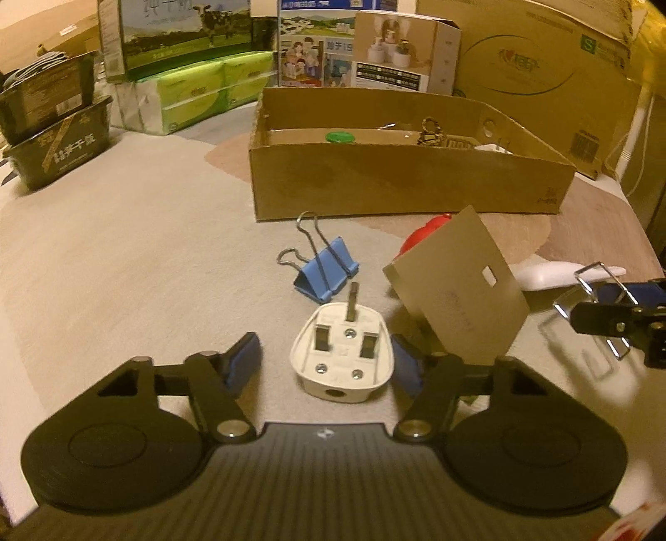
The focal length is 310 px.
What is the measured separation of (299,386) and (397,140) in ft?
1.129

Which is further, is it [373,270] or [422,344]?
[373,270]

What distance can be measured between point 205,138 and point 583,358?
0.475 metres

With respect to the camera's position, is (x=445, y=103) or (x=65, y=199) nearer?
(x=65, y=199)

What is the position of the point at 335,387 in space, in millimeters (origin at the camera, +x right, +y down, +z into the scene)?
(5, 55, 131)

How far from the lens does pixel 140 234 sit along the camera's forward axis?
23.0 centimetres

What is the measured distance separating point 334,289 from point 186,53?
0.488 meters

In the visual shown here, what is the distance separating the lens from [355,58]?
0.407 metres

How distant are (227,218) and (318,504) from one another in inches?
9.24

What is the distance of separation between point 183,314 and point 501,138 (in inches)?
17.37

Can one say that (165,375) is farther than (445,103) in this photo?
No

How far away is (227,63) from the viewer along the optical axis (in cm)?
42.1

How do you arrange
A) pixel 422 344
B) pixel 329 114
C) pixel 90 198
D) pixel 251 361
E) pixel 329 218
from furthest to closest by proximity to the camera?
pixel 329 114 → pixel 90 198 → pixel 329 218 → pixel 422 344 → pixel 251 361

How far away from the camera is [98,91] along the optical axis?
37.7 centimetres

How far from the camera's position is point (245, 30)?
465 mm

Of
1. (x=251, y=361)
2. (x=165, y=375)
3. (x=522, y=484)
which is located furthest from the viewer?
(x=251, y=361)

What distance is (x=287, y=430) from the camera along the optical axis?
0.197ft

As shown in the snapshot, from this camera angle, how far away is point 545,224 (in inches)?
10.63

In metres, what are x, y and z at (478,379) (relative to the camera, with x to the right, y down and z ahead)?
(0.049, 0.037, 0.086)

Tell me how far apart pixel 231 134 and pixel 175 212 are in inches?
7.37

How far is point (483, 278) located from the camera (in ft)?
0.541

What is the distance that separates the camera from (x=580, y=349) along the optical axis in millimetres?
162

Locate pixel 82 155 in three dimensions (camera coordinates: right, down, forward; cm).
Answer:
(-36.9, -16.5, 34.3)
